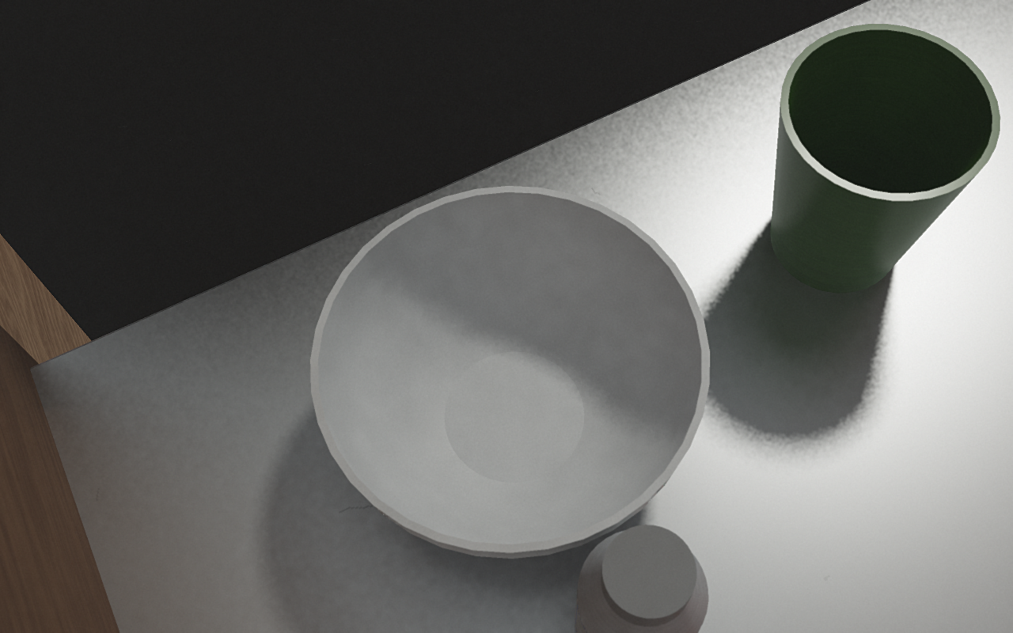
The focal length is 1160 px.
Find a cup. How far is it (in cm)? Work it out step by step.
Pixel: (874, 139)
Opposite edges: (771, 242), (951, 45)
Apparent size = sqrt((951 - 771)^2 + (242 - 45)^2) = 267 px
Actual size ≈ 11.1 cm
Distance = focal length * actual size / apparent size = 1160 * 11.1 / 267 = 48.2 cm
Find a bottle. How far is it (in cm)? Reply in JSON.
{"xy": [641, 585], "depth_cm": 36.7}
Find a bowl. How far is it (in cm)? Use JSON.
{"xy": [510, 371], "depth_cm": 50.5}
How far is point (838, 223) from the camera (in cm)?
45.6
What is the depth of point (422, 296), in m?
0.497
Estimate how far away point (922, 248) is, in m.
0.528
